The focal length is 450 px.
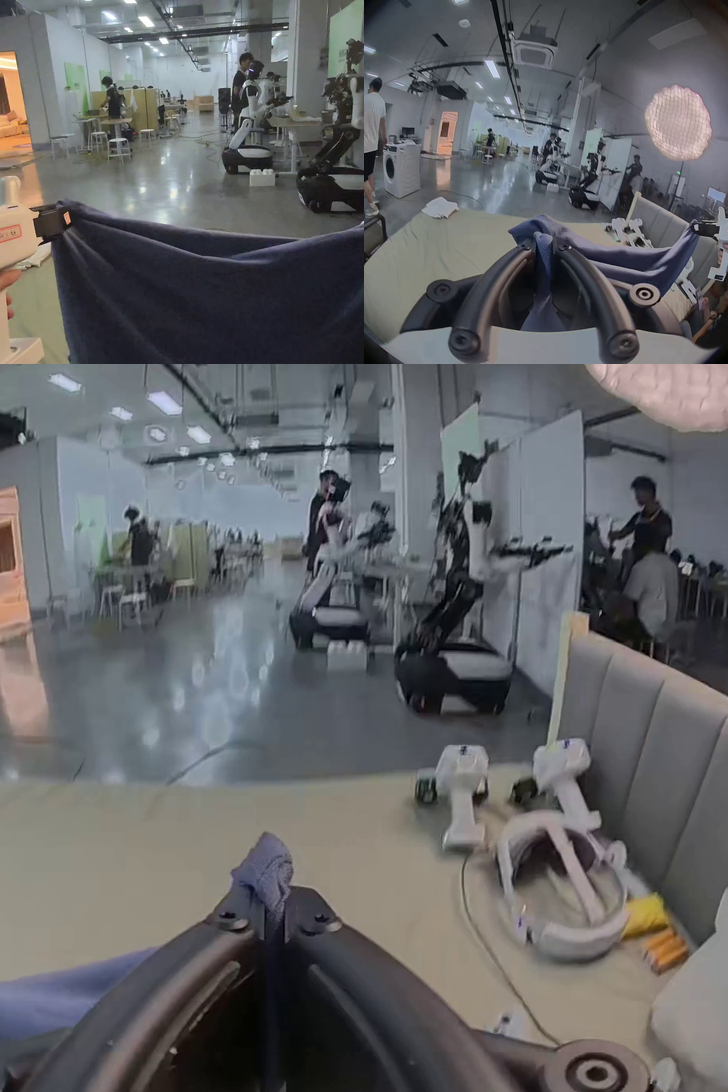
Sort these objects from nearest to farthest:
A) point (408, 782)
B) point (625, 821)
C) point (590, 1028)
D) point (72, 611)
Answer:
point (590, 1028), point (625, 821), point (408, 782), point (72, 611)

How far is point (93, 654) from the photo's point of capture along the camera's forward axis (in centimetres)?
397.3

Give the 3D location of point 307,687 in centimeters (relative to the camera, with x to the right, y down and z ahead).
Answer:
(-39.4, -27.8, 317.1)

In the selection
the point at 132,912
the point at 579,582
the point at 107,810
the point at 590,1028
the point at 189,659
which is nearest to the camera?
the point at 590,1028

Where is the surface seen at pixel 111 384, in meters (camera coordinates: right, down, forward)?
(-3.626, -5.254, 4.811)

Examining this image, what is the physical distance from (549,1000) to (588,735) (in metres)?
0.574

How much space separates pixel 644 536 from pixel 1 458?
8262mm

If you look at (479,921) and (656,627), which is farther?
(656,627)

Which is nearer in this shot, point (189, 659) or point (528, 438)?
point (528, 438)

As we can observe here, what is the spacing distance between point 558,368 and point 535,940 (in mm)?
7809

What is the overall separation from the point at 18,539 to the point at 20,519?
0.316 m

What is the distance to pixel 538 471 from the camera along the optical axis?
258.1 cm

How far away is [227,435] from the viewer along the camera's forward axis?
5.879 m

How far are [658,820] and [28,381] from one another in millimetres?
8490

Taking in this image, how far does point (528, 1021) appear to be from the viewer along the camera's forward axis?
0.476 meters

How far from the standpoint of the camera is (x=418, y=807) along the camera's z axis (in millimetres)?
991

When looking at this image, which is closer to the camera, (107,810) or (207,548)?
(107,810)

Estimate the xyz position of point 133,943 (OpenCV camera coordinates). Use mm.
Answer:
(-338, 342, 590)

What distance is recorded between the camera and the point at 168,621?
17.271 feet

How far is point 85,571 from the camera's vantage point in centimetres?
567.4

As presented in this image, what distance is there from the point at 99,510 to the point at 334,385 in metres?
4.379

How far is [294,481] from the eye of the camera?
620.6cm

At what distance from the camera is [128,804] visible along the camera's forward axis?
928mm
